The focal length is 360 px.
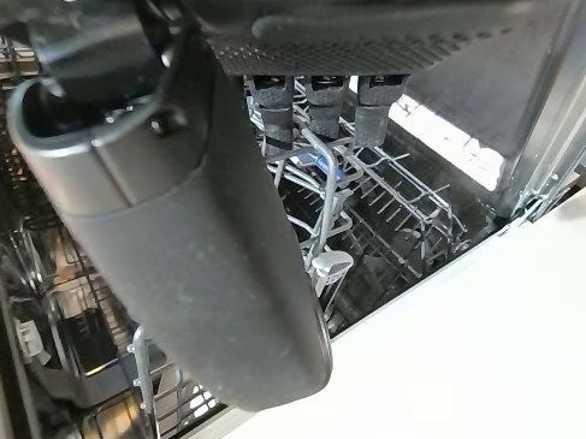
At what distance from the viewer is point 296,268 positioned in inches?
3.19

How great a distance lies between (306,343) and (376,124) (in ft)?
0.349

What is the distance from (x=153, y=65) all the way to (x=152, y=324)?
4.7cm

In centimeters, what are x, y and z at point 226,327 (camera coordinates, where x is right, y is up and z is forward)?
(-1.3, -2.2, 7.2)

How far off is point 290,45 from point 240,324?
5.3 cm

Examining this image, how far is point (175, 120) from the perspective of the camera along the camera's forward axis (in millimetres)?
50

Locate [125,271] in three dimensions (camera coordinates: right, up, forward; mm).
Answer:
(-28, -9, 61)

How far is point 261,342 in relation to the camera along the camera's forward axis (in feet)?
0.254

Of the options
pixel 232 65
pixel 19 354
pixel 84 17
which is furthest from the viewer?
pixel 19 354

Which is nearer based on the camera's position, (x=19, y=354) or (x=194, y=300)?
(x=194, y=300)

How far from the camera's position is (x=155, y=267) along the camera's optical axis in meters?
0.061

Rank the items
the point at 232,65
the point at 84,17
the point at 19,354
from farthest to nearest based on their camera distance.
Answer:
the point at 19,354 > the point at 232,65 > the point at 84,17

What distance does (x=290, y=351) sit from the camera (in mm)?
83

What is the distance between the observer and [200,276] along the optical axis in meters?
0.063

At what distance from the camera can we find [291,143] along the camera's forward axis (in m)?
0.169

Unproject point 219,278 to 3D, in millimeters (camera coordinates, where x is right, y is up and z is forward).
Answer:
(-13, -11, 65)

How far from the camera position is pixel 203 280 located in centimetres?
6.4

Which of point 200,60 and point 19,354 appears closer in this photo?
point 200,60

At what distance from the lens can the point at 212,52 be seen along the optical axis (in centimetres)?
5.7

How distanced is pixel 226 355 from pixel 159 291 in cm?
2.3

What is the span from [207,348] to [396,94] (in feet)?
0.371

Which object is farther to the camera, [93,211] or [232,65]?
[232,65]

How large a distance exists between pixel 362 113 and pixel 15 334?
0.263m
